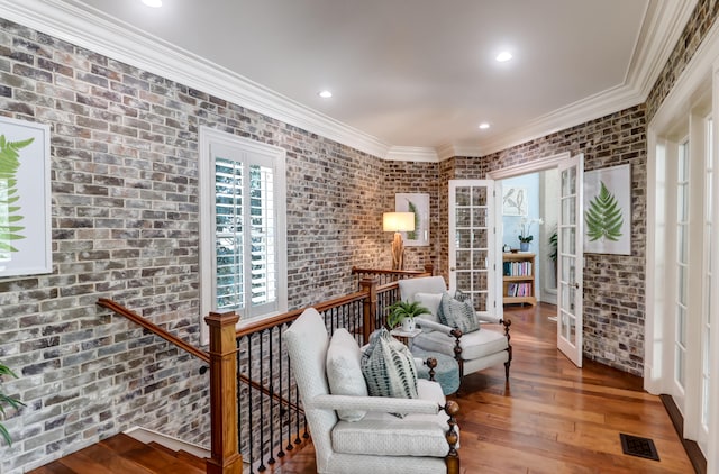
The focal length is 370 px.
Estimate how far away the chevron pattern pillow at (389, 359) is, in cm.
203.9
